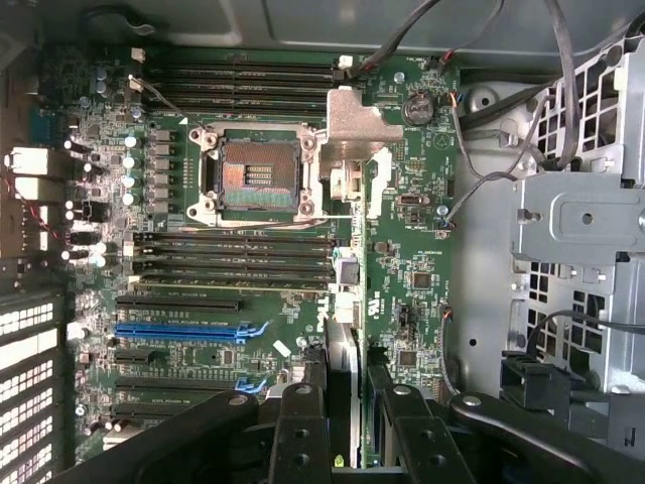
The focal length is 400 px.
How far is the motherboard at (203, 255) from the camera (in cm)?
28.9
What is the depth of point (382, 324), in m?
0.293
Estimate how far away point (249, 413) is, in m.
0.097
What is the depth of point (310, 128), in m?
0.282
